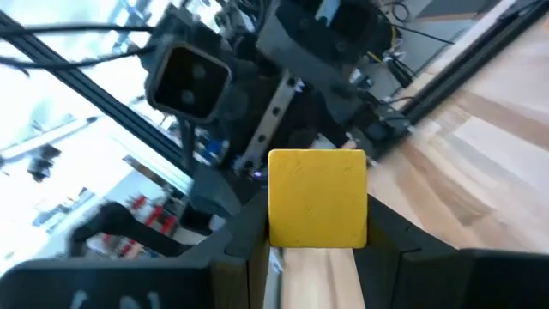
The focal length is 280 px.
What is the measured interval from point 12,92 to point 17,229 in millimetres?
1563

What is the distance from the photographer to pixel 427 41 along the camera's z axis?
119.97 inches

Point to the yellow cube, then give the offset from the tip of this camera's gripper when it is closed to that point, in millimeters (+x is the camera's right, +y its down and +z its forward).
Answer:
[316, 197], offset (1, -6, -22)

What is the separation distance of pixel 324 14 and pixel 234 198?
0.12 meters

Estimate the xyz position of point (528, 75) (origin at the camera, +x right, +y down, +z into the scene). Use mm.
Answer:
(401, -130, 443)

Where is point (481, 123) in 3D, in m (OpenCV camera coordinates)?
(0.335, -0.056, 0.456)

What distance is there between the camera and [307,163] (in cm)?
8.8

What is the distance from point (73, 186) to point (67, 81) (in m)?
3.24

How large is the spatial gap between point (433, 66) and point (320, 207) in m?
0.76

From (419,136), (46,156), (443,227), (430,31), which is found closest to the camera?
(443,227)

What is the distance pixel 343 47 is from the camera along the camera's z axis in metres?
0.17

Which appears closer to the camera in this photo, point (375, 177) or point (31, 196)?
point (375, 177)

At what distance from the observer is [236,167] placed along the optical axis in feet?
0.62

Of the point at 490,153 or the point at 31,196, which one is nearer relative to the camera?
the point at 490,153

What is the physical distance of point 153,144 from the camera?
2.063ft

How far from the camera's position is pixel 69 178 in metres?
3.09

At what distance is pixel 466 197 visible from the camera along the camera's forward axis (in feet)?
1.27

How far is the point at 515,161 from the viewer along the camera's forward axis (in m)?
0.36
